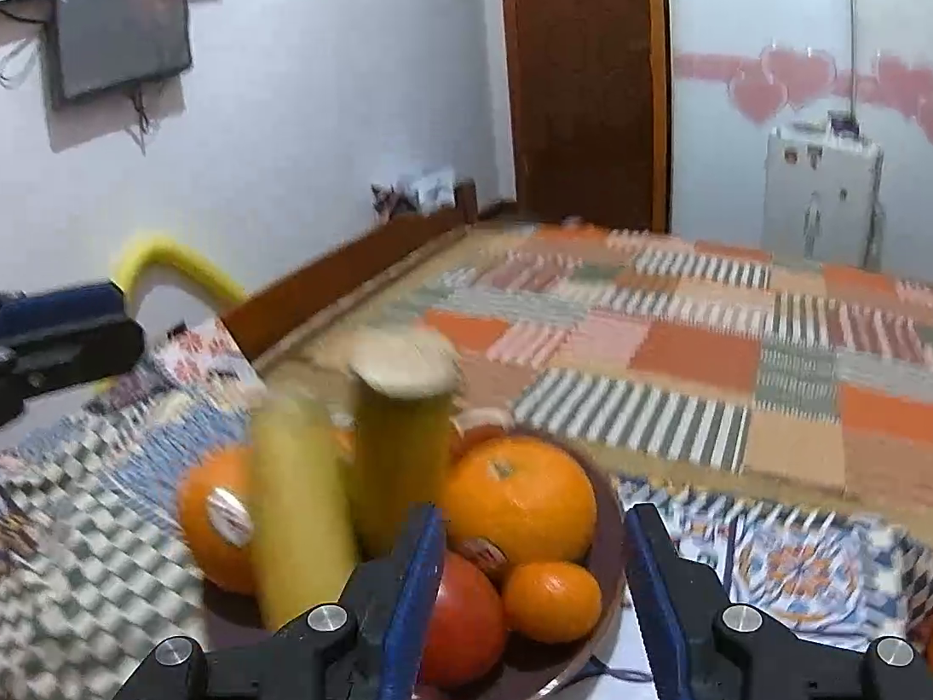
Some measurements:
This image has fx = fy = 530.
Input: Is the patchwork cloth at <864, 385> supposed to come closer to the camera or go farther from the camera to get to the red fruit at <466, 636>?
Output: Closer.
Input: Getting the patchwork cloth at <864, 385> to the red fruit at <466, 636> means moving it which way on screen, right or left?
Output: Left.
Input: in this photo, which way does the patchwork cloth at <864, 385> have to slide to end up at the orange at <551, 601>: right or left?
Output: Left.
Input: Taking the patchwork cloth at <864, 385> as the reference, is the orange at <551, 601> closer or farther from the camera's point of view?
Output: Closer.
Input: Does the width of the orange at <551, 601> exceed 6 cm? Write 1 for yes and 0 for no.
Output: 0
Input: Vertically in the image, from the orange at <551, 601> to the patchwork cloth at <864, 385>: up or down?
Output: Up.
